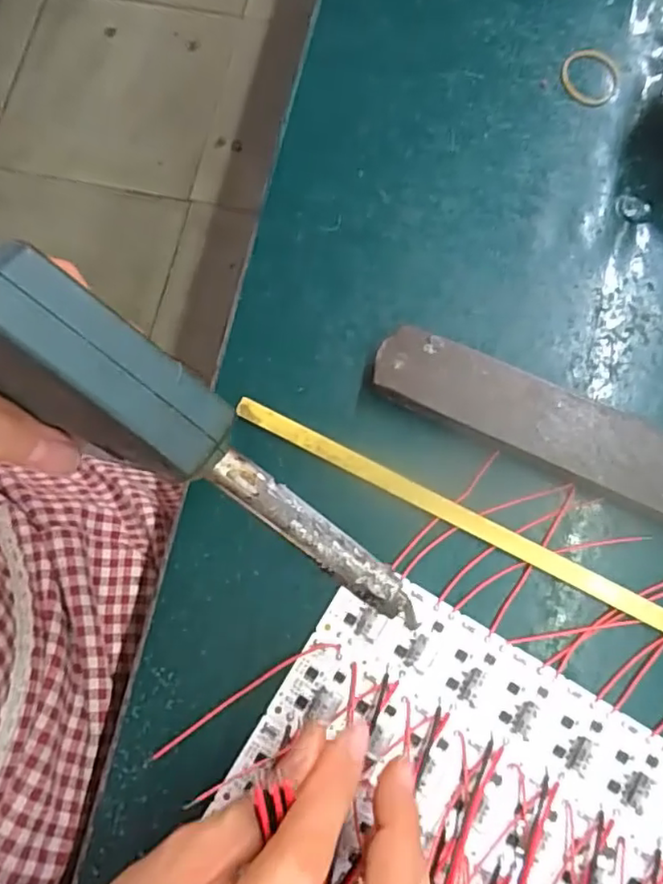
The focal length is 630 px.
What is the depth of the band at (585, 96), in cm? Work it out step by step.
Endpoints: (559, 78), (618, 78)
Physical span ≈ 3.1 cm
Span in the image = 618 − 559 = 59 px
Depth = focal length × physical span ÷ span in the image = 630 × 3.1 ÷ 59 = 33.1 cm
